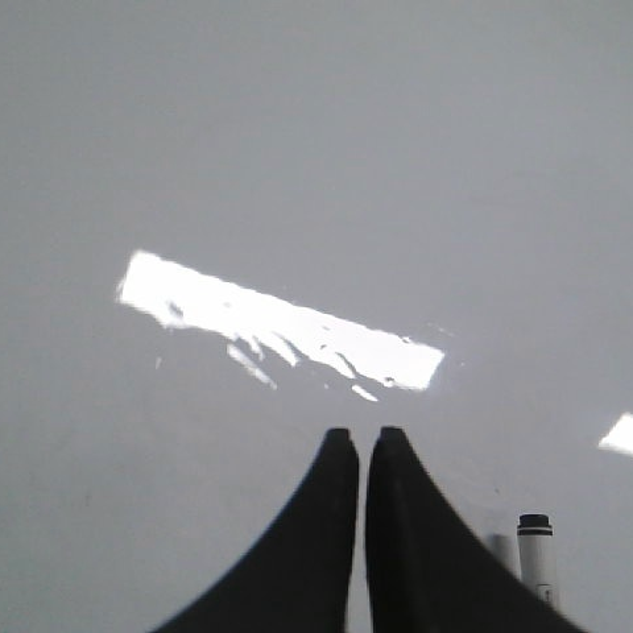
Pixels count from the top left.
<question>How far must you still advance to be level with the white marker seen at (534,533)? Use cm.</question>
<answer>Approximately 13.0 cm.</answer>
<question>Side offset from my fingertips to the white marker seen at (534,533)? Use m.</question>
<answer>Approximately 0.075 m to the right.</answer>
